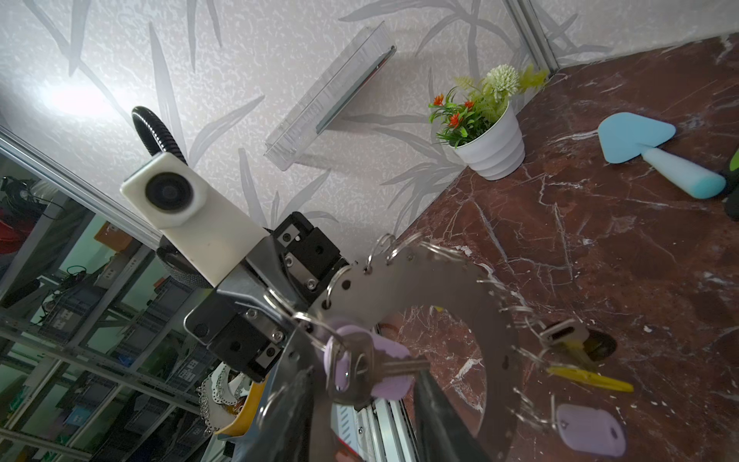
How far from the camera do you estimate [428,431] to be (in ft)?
0.249

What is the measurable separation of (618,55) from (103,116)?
111.3cm

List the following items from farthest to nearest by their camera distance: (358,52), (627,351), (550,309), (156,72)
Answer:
(156,72), (358,52), (550,309), (627,351)

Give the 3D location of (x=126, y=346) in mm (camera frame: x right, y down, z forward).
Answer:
(-1919, 876, 2137)

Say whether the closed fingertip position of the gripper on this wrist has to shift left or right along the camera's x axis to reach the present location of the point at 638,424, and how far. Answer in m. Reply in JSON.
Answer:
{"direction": "right", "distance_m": 0.249}

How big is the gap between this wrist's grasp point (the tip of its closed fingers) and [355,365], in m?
0.005

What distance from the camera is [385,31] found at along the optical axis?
524 mm

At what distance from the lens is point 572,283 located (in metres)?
0.337

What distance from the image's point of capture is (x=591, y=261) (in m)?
0.336

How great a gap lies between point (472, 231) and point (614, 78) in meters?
0.378

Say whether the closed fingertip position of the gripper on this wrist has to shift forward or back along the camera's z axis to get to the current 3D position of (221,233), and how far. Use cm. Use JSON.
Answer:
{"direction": "forward", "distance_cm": 8.1}

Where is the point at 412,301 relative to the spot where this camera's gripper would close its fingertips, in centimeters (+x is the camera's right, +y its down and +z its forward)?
(2.5, -2.2, 2.1)

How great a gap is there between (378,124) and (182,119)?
481 mm

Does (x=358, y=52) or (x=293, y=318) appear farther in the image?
(x=358, y=52)

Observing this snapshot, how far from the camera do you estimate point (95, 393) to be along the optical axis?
2244 mm

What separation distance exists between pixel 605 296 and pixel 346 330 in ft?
1.171

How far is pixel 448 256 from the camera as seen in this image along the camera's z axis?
117 millimetres

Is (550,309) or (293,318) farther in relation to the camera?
(550,309)

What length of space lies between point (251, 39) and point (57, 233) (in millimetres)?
2399

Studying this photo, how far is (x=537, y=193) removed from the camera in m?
0.465

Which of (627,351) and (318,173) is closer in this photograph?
(627,351)

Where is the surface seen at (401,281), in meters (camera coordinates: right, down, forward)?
(0.018, 0.020, 0.114)

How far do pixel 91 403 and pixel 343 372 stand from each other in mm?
3472

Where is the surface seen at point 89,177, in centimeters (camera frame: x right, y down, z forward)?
(-65.5, -12.6, 63.0)

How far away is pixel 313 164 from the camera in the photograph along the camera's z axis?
27.86 inches

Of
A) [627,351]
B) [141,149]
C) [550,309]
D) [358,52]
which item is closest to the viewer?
[627,351]

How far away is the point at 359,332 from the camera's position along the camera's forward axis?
101 mm
